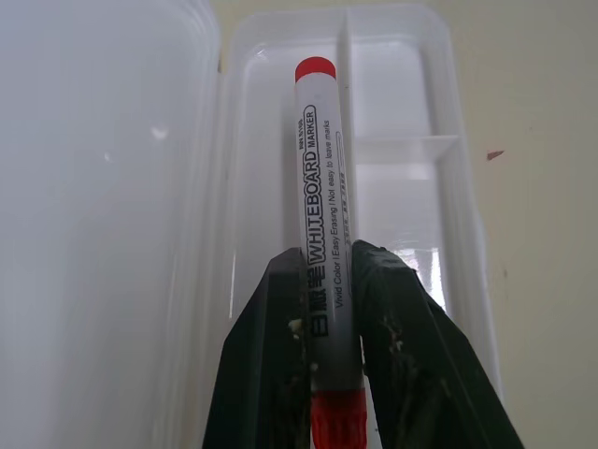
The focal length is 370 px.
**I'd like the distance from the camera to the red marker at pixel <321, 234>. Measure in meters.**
0.094

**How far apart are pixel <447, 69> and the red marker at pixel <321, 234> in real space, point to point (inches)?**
4.3

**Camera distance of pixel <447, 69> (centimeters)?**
15.5

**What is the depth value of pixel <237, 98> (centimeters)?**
15.8

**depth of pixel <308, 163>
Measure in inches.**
4.0

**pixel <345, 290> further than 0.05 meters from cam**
Yes.

